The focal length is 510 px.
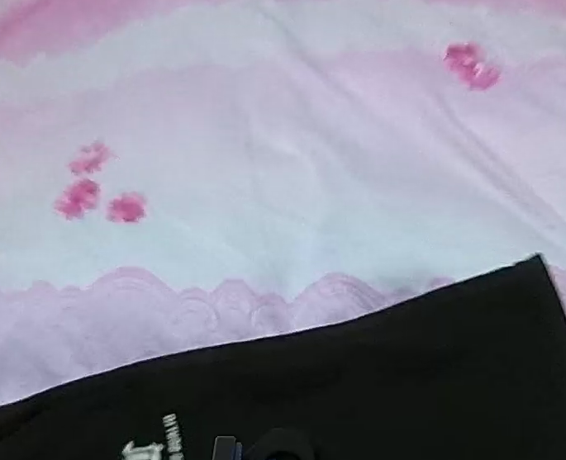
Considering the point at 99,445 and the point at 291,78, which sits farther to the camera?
the point at 291,78

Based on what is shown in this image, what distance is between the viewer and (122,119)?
0.470 metres

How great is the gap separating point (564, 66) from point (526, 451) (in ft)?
1.256

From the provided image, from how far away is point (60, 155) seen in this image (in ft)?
1.487

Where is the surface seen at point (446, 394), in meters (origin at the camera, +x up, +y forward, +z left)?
(-0.095, 0.284, -0.099)

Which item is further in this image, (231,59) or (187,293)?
(231,59)

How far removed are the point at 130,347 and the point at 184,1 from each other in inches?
18.41

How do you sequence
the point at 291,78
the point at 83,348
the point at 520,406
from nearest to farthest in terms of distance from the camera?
1. the point at 520,406
2. the point at 83,348
3. the point at 291,78

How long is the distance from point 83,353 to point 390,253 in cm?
22.4

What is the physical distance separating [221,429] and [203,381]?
3.4cm

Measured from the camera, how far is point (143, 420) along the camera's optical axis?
29.9cm

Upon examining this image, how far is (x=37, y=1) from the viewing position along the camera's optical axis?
74.3cm

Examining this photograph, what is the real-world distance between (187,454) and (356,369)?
0.383 feet

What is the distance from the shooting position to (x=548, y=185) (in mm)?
362

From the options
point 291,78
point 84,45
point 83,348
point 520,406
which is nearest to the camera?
point 520,406

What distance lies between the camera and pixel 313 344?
0.313m

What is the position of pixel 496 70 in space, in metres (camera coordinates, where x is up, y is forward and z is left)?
(0.161, 0.451, -0.206)

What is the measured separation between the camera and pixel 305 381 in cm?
30.1

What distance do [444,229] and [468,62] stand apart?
8.34 inches

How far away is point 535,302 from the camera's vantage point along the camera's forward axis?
301mm

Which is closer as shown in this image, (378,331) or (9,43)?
(378,331)

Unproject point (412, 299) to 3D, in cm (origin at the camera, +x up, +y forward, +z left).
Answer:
(-4.3, 32.1, -8.4)

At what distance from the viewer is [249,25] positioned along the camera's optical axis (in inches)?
21.39
